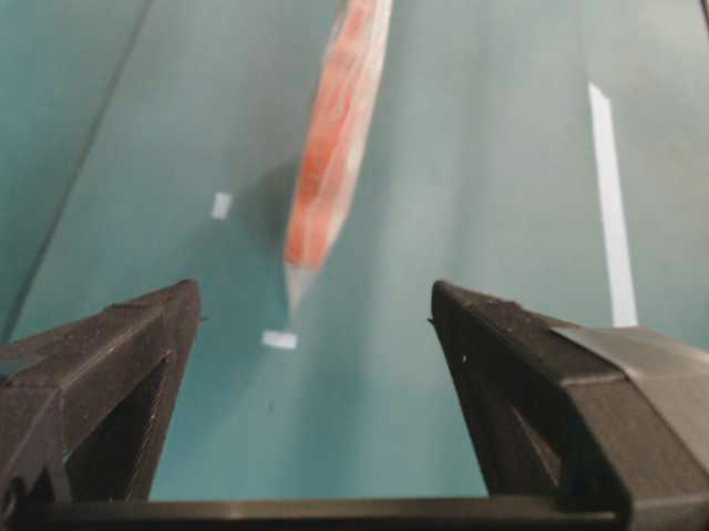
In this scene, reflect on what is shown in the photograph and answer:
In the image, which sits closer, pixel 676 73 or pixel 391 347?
pixel 391 347

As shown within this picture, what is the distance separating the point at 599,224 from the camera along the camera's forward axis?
18.34 inches

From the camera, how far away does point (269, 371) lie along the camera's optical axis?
0.363m

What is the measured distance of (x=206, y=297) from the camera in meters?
0.376

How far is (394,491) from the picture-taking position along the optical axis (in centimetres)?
34.3

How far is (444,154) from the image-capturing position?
470 millimetres

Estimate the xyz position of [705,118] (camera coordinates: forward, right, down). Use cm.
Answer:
(55.2, 28.6, -11.2)

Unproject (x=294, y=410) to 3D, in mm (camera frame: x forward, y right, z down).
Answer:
(354, -24, 75)

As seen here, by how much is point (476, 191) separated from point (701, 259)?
0.522 feet

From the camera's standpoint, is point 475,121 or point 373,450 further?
point 475,121

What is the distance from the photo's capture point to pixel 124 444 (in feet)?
0.397

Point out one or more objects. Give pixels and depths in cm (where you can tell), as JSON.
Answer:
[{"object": "pale strip", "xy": [613, 211], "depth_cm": 47.4}, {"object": "bag", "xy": [332, 144]}]

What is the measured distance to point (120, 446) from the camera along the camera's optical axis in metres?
0.121

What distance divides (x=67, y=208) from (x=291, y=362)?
0.493ft

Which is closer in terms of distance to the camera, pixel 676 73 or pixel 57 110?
pixel 57 110

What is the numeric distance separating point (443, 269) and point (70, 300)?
0.208m

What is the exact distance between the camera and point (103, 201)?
393 mm

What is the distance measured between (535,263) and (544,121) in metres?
0.129
